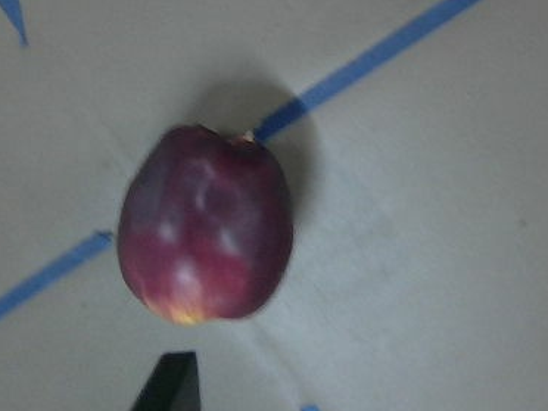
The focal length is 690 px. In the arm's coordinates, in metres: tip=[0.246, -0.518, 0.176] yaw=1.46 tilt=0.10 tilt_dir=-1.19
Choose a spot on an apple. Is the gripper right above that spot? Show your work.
Apple: pixel (206, 215)
Where the gripper would land: (409, 174)
Error right in the picture ≈ -0.083 m
Error up in the picture ≈ -0.001 m
Picture right, in the arm's axes = (cos(yaw), sin(yaw)) = (cos(1.46), sin(1.46)) = (0.111, 0.994)
Picture up, in the arm's axes = (-sin(yaw), cos(yaw)) = (-0.994, 0.111)
Move = error right × picture right + error up × picture up = -0.083 × (0.111, 0.994) + (-0.001) × (-0.994, 0.111) = (-0.008, -0.083) m
New position = tip + move = (0.246, -0.518) + (-0.008, -0.083) = (0.238, -0.601) m
Length of the move = √((-0.008)² + (-0.083)²) = 0.083 m
Lined up (within 0.02 m)? 0.083 ≥ 0.02, so no
